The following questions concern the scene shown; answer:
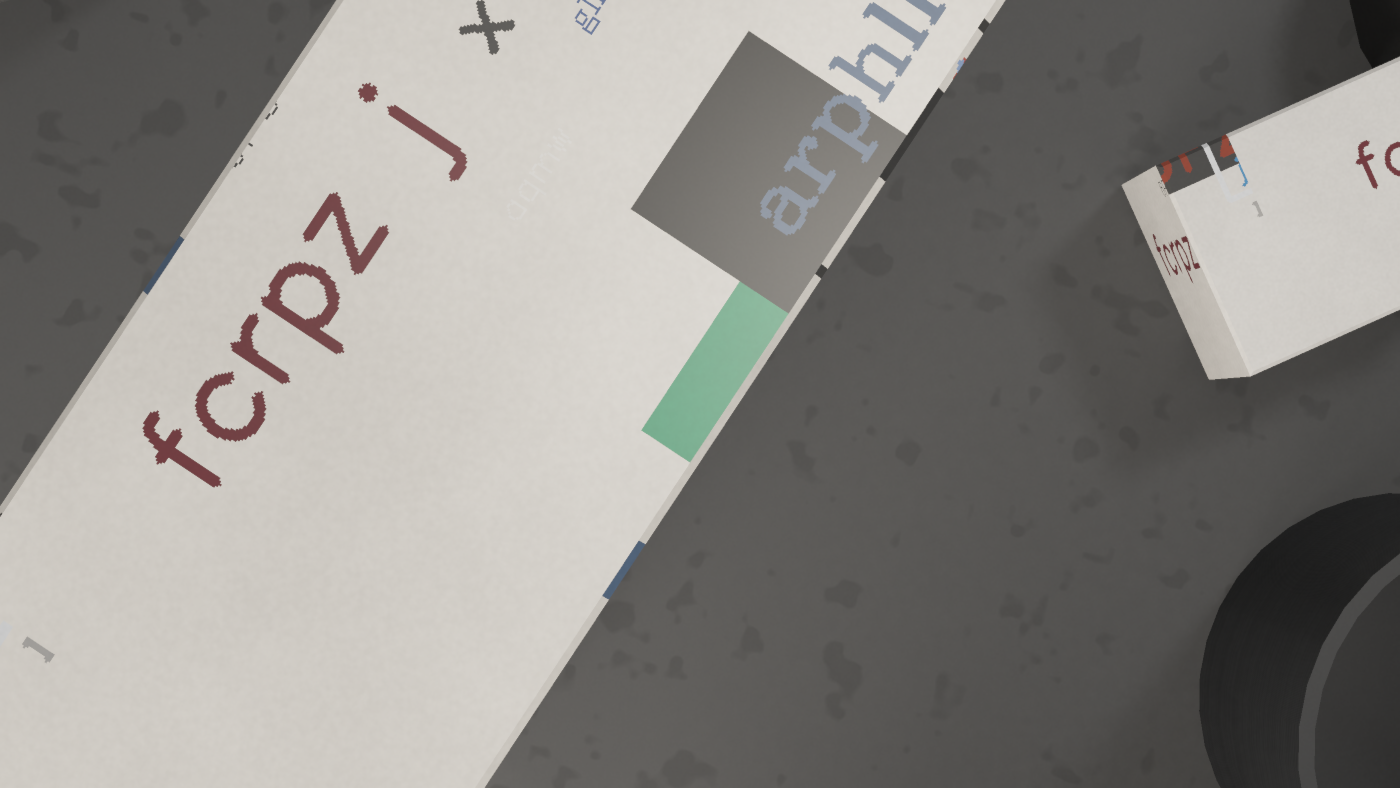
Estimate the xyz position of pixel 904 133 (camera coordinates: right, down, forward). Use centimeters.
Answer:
(2.1, -2.6, 23.9)

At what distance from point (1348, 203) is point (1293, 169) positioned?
13mm

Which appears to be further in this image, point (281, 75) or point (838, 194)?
point (281, 75)

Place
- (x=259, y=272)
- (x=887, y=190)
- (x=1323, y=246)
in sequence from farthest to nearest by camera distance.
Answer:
(x=887, y=190), (x=1323, y=246), (x=259, y=272)

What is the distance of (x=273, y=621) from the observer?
23.9 cm

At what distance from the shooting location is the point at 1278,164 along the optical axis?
48.6cm

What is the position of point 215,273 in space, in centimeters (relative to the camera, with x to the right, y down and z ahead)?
(-4.9, -1.2, 23.9)

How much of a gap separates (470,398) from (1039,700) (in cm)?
31.2

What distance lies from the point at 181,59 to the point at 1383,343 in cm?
27.7

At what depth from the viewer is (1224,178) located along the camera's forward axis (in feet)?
1.596

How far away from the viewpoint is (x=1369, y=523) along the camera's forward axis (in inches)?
18.96

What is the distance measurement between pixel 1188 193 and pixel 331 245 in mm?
284

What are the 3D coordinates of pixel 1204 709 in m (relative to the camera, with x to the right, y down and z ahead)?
(0.112, 0.070, 0.521)

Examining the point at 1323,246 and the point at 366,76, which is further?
the point at 1323,246

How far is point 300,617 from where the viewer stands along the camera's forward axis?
0.239 meters

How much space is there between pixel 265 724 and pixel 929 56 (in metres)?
0.095

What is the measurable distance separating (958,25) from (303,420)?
0.255 feet

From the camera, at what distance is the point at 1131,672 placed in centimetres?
52.7

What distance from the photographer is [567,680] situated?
52.7 centimetres

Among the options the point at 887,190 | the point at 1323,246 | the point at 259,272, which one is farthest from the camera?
the point at 887,190

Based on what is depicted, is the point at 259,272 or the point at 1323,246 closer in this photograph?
the point at 259,272

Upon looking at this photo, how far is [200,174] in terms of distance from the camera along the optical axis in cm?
52.8

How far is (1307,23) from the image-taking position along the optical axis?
528 millimetres
